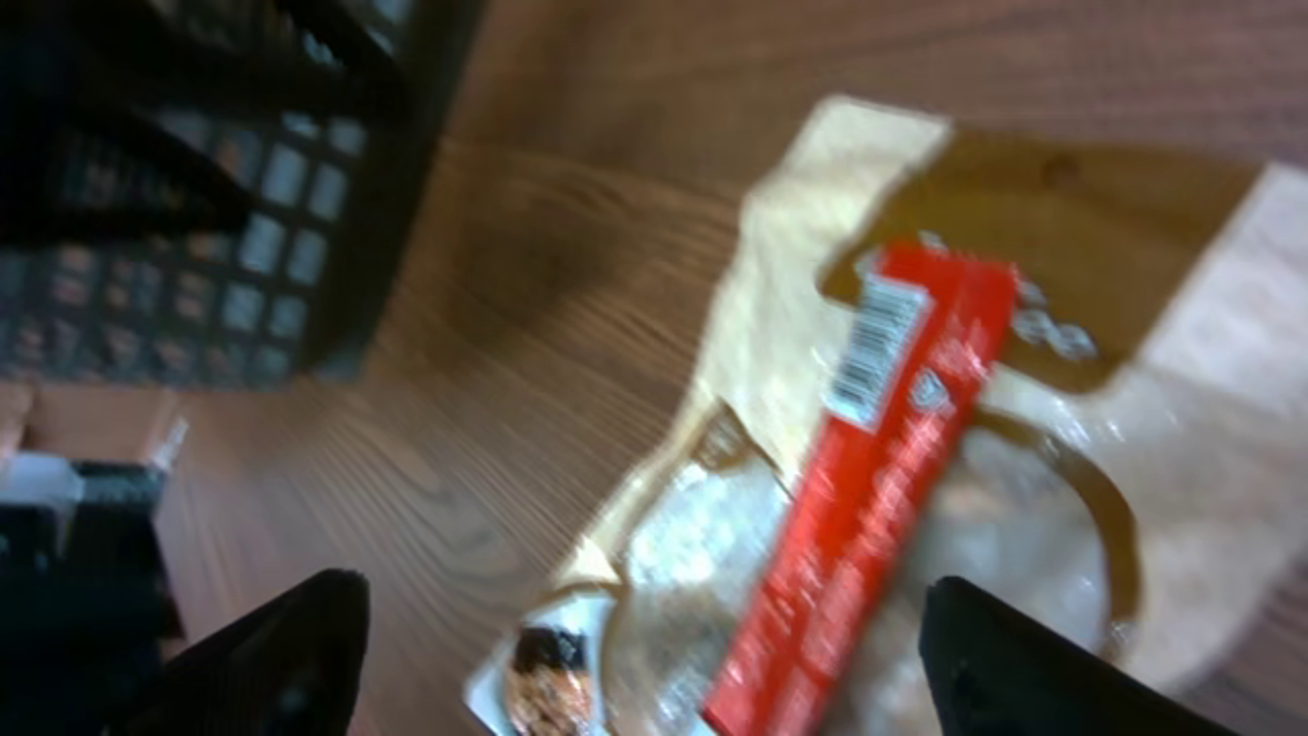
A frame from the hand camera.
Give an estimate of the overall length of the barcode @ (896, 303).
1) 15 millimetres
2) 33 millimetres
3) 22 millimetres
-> 2) 33 millimetres
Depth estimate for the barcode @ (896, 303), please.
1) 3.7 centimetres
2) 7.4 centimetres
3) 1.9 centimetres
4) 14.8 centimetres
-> 4) 14.8 centimetres
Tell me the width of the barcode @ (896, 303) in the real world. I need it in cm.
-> 1.2 centimetres.
